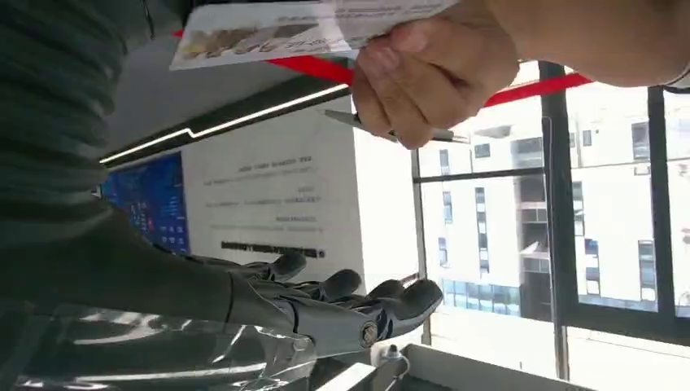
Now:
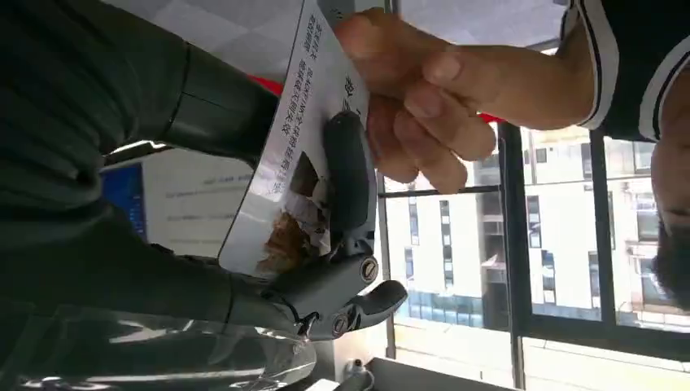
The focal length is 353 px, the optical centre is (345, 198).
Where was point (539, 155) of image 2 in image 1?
[585, 137]
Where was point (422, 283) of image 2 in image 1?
[456, 271]
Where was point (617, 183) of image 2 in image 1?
[675, 165]
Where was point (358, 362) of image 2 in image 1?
[393, 347]
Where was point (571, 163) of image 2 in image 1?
[620, 145]
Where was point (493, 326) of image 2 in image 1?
[532, 316]
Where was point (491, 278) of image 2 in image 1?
[529, 267]
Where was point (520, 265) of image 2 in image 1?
[565, 254]
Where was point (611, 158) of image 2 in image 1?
[670, 136]
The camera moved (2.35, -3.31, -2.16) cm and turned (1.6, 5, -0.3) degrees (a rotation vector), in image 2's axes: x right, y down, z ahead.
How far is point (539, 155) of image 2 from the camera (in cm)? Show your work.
Same point in image 1: (585, 137)
Lens distortion: small
With the camera's turn undone = (585, 137) rotated by (-1.6, -5, 0.3) degrees = (542, 151)
Parallax in y = 151 - 155 = -4 px, too small to triangulate
Depth by eye ≈ 280.4 cm
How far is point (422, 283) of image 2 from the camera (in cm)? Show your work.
Same point in image 1: (456, 271)
Lens distortion: small
With the camera's turn undone = (456, 271) rotated by (-1.6, -5, 0.3) degrees = (423, 280)
Parallax in y = 280 - 283 = -3 px, too small to triangulate
Depth by eye ≈ 333.5 cm
